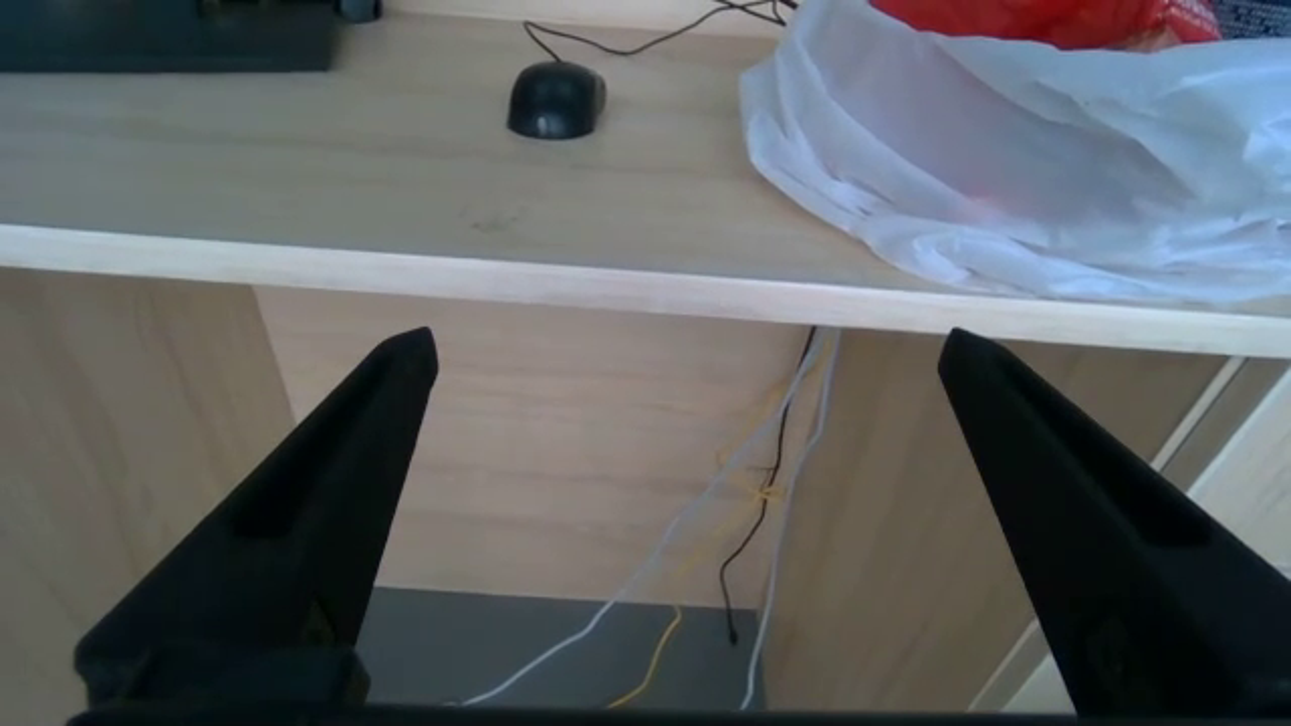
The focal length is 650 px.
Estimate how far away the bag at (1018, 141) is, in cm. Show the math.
Actual size ≈ 9.3 cm
Edges: (1005, 292), (1027, 43)
Size in pixels = √((1027 − 1005)² + (292 − 43)²) = 250 px
Depth = focal length × actual size ÷ size in pixels = 650 × 9.3 ÷ 250 = 24.2 cm
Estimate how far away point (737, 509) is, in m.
0.985
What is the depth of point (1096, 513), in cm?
8.5
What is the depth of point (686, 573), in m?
1.086
